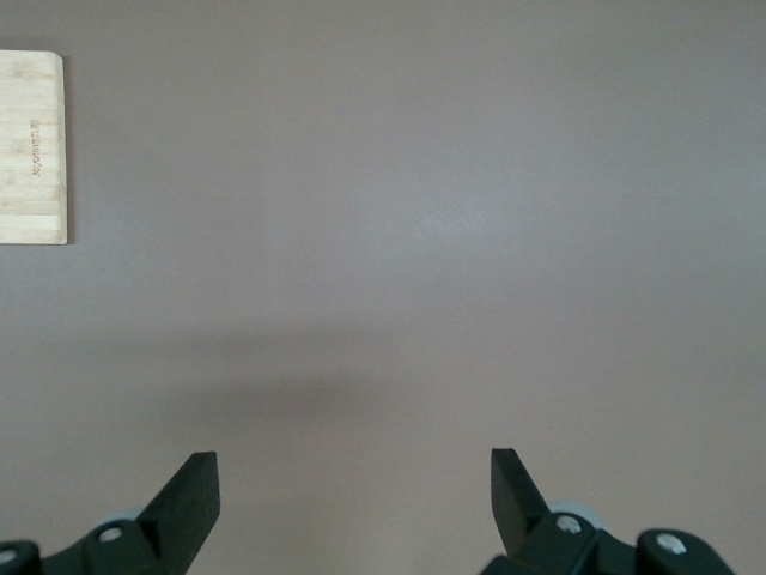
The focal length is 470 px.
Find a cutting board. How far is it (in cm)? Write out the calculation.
Location: (32, 143)
Opposite edges: (33, 52), (33, 243)
Size in pixels = 243 - 52 = 191 px
Actual size: about 23.7 cm
Depth = focal length * actual size / size in pixels = 470 * 23.7 / 191 = 58.3 cm
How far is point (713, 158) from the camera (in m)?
0.60
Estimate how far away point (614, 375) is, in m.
0.61
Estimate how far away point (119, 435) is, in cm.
60.5
